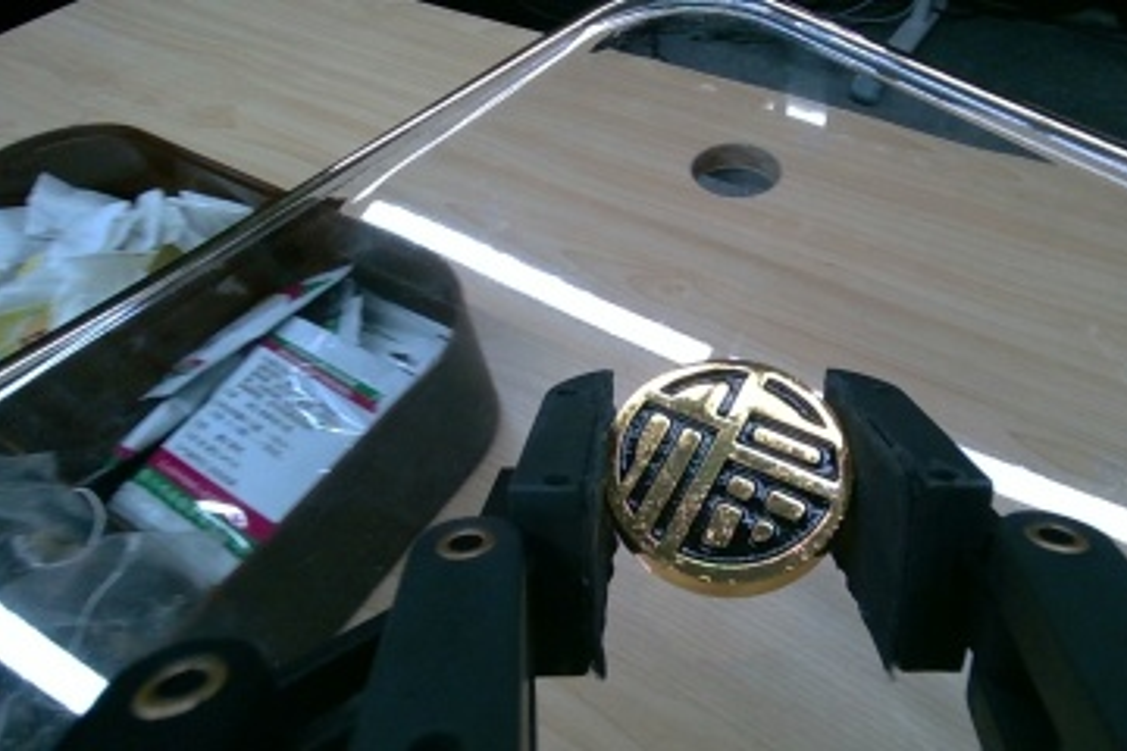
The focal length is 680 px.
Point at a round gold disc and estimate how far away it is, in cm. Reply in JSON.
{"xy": [727, 486], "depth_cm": 8.6}
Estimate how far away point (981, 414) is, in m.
0.28
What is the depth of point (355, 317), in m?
0.26
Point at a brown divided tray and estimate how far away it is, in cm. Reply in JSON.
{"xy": [298, 586], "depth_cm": 20.1}
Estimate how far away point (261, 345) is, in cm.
23.7
